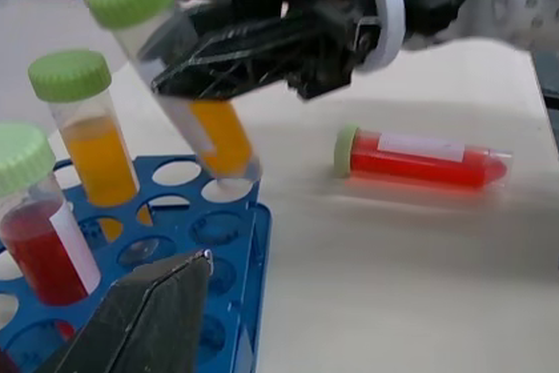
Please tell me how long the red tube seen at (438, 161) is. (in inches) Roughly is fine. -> 4 inches
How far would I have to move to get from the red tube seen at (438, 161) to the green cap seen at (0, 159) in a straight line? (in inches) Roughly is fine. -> 9 inches
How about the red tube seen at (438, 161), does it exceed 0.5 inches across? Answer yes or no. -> Yes
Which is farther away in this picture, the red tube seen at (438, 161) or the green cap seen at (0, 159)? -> The red tube
